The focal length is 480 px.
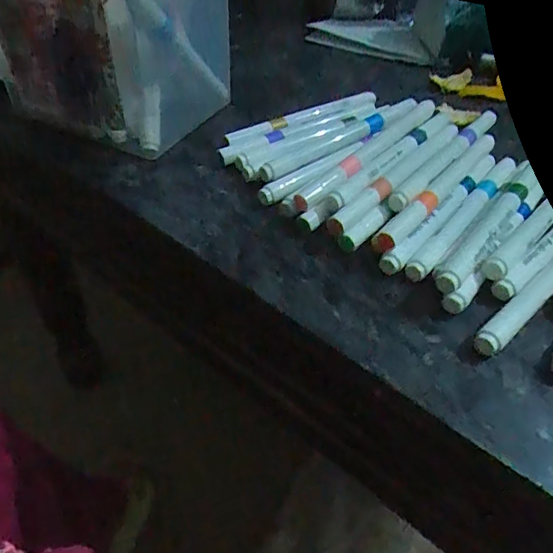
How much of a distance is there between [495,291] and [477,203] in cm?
7.1

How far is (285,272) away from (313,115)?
153 mm

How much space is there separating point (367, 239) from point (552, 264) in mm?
97

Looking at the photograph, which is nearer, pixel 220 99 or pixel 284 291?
pixel 284 291

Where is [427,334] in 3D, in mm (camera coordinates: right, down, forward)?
(71, 27, 227)

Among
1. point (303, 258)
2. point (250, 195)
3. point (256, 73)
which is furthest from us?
point (256, 73)

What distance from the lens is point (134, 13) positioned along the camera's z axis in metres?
0.262

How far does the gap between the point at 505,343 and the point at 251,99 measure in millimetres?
282

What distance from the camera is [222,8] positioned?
0.328 metres

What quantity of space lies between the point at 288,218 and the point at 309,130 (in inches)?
3.73

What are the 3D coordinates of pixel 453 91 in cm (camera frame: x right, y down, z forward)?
(15.3, -16.0, 41.5)

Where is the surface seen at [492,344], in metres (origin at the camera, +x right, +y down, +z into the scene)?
(0.096, 0.030, 0.213)

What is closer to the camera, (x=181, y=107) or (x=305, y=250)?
(x=305, y=250)

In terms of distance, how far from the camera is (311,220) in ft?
0.885

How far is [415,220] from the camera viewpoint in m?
0.262

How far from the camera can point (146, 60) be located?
0.973ft

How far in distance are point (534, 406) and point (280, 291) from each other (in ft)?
0.404

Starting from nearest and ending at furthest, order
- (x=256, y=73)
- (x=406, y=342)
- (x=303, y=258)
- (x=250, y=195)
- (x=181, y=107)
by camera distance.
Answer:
(x=406, y=342) → (x=303, y=258) → (x=250, y=195) → (x=181, y=107) → (x=256, y=73)

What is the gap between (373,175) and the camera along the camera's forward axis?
28.2 centimetres

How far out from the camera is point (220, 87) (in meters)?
0.361

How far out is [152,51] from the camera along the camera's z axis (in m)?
0.297

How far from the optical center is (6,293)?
90.1 centimetres

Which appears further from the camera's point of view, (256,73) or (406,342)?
(256,73)
